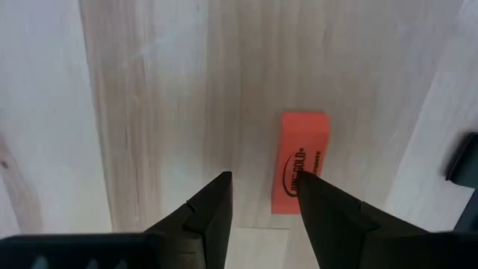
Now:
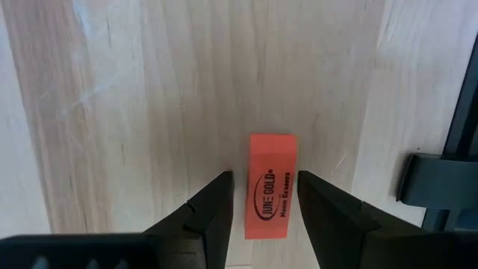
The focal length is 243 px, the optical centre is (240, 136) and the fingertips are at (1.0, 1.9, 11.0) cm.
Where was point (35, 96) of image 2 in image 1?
[98, 48]
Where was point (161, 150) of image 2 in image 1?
[216, 111]
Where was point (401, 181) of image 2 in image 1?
[455, 161]
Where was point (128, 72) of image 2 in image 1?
[190, 26]
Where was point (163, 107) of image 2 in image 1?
[222, 68]
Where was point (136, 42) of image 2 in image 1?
out of view
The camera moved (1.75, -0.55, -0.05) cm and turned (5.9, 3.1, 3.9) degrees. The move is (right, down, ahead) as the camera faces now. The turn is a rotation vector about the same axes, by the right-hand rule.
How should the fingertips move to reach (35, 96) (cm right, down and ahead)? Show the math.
Match in image 1: (98, 48)
Lens distortion: small
Without the rotation = (98, 48) rotated by (-5.9, -3.1, -3.9) degrees = (79, 83)
Shift in x = 79 - 35 = 44 px
Pixels from centre = 79 - 240 = -161 px
Depth = (focal length · move right - pixels from centre · move ahead) / shift = (243 · 1.75 - (-161) · (-0.05)) / 44 = (425.25 - 8.05) / 44 = 417.2 / 44 = 9.5 cm
Right of the camera ≈ -8.2 cm
Down from the camera ≈ -1.6 cm
From the fingertips = (right, down, depth) - fingertips = (-8.2, -1.6, 9.5) - (1.0, 1.9, 11.0) = (-9.2, -3.5, -1.5) cm
Would the fingertips close on that exact spot? no
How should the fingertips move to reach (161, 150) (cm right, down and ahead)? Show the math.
Match in image 1: (216, 111)
Lens distortion: small
Without the rotation = (216, 111) rotated by (-5.9, -3.1, -3.9) degrees = (202, 138)
Shift in x = 202 - 161 = 41 px
Pixels from centre = 202 - 240 = -38 px
Depth = (focal length · move right - pixels from centre · move ahead) / shift = (243 · 1.75 - (-38) · (-0.05)) / 41 = (425.25 - 1.9) / 41 = 423.35 / 41 = 10.3 cm
Right of the camera = (x - centre x) · depth / focal length = (161 - 240) · 10.3 / 243 = -3.3 cm
Down from the camera = (y - centre y) · depth / focal length = (150 - 136) · 10.3 / 243 = 0.6 cm
From the fingertips = (right, down, depth) - fingertips = (-3.3, 0.6, 10.3) - (1.0, 1.9, 11.0) = (-4.3, -1.3, -0.7) cm
Would the fingertips close on that exact spot? maybe
